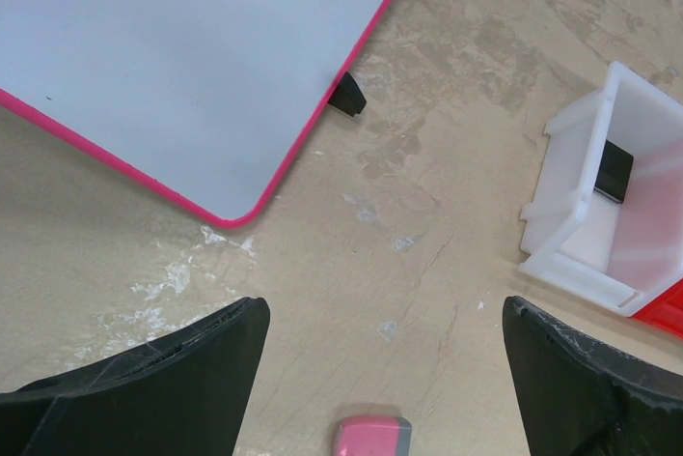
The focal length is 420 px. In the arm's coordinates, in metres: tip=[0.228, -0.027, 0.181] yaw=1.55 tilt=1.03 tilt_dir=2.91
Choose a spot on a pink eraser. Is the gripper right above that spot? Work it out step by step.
Pink eraser: at (371, 435)
Where the gripper would land: (317, 304)
Gap right in the image ≈ 0.039 m
Gap up in the image ≈ -0.091 m
Image right, in the arm's axes = (cos(yaw), sin(yaw)) = (cos(1.55), sin(1.55)) = (0.021, 1.000)
Image up, in the arm's axes = (-sin(yaw), cos(yaw)) = (-1.000, 0.021)
Move = gap right * image right + gap up * image up = 0.039 * (0.021, 1.000) + (-0.091) * (-1.000, 0.021) = (0.092, 0.037) m
Goal = tip + move = (0.228, -0.027) + (0.092, 0.037) = (0.320, 0.010) m
Length of the move = sqrt(0.092^2 + 0.037^2) = 0.099 m
Lined up (within 0.02 m)? 0.099 >= 0.02, so no
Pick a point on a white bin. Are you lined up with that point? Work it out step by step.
White bin: at (610, 250)
Where the gripper would land: (317, 304)
Gap right in the image ≈ 0.284 m
Gap up in the image ≈ 0.054 m
Image right, in the arm's axes = (cos(yaw), sin(yaw)) = (cos(1.55), sin(1.55)) = (0.021, 1.000)
Image up, in the arm's axes = (-sin(yaw), cos(yaw)) = (-1.000, 0.021)
Move = gap right * image right + gap up * image up = 0.284 * (0.021, 1.000) + 0.054 * (-1.000, 0.021) = (-0.048, 0.285) m
Goal = tip + move = (0.228, -0.027) + (-0.048, 0.285) = (0.180, 0.258) m
Length of the move = sqrt((-0.048)^2 + 0.285^2) = 0.289 m
Lined up (within 0.02 m)? 0.289 >= 0.02, so no
